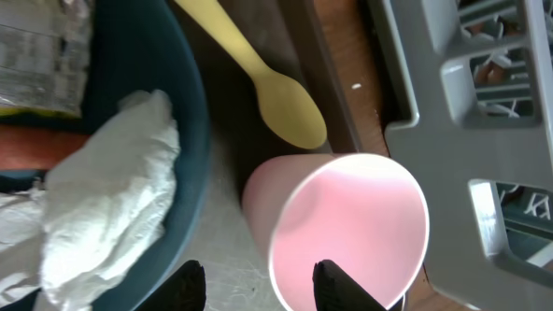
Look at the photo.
If you slide a sheet of paper down over the printed photo from its top edge, which of the pink cup at (335,209) or the yellow spoon at (292,117) gets hidden first?
the yellow spoon
When handing tools across in bottom-to-top image order, which of the yellow spoon at (292,117) or the pink cup at (335,209) passes over first?
the pink cup
